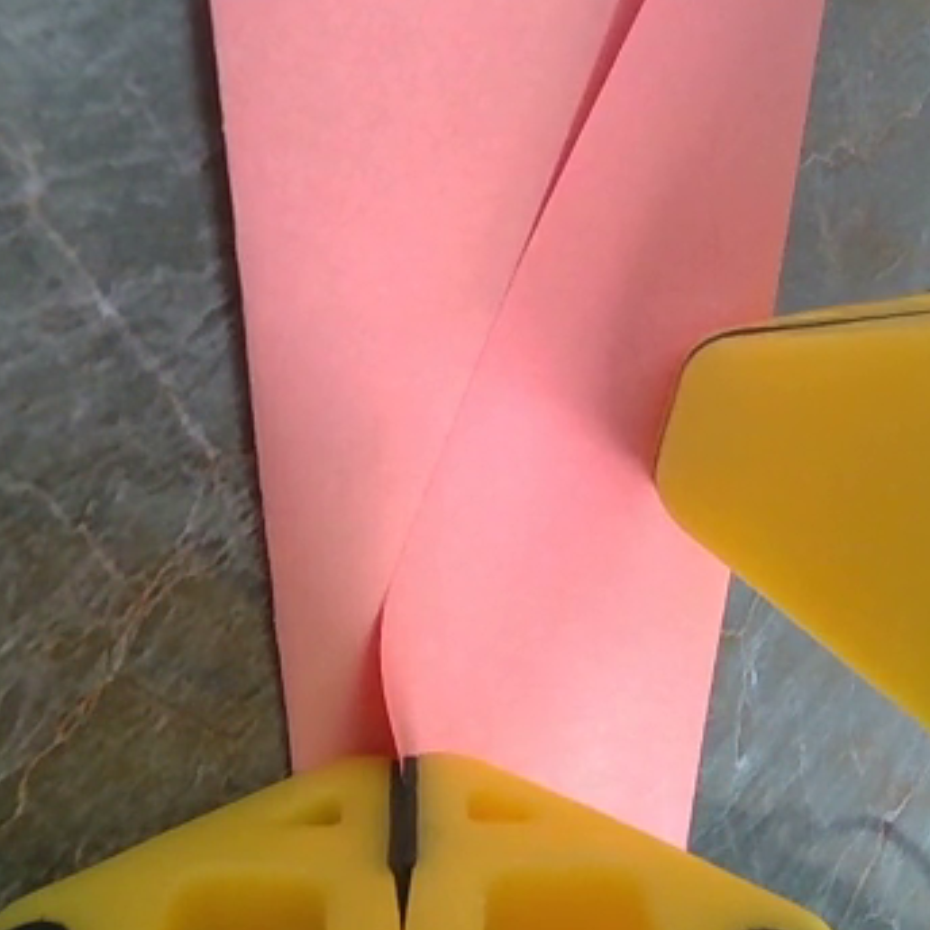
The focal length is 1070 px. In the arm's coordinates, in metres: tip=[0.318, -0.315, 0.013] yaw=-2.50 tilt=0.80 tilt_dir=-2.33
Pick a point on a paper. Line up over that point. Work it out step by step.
Paper: pixel (401, 171)
Going straight down, the gripper lands at: (380, 796)
Gap right in the image: about 0.002 m
Gap up in the image: about 0.055 m
Image right, in the arm's axes = (cos(yaw), sin(yaw)) = (cos(-2.50), sin(-2.50)) = (-0.801, -0.598)
Image up, in the arm's axes = (-sin(yaw), cos(yaw)) = (0.598, -0.801)
Move = gap right * image right + gap up * image up = 0.002 * (-0.801, -0.598) + 0.055 * (0.598, -0.801) = (0.031, -0.045) m
Target = tip + move = (0.318, -0.315) + (0.031, -0.045) = (0.349, -0.360) m
Distance to move = sqrt(0.031^2 + (-0.045)^2) = 0.055 m
Already lined up (within 0.02 m)? 0.055 >= 0.02, so no
